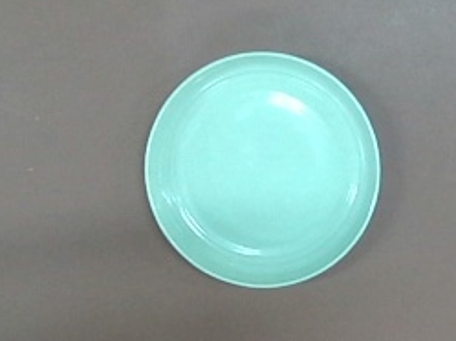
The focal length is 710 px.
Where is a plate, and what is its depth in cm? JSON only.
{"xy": [264, 153], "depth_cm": 61.4}
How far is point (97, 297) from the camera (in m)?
0.65
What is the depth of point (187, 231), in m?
0.62
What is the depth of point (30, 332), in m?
0.66
